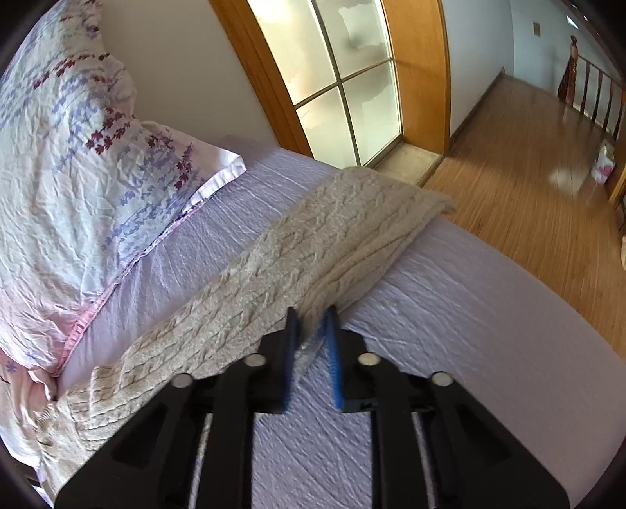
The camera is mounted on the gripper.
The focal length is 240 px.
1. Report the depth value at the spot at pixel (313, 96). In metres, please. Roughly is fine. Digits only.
0.77
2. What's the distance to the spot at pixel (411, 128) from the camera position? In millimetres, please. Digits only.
1177
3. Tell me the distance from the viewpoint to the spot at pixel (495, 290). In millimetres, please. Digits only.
110
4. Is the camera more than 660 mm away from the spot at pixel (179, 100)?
nope
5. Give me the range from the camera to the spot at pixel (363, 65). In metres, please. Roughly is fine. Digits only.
0.80
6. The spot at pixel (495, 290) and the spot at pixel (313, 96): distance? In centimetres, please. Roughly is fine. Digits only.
93
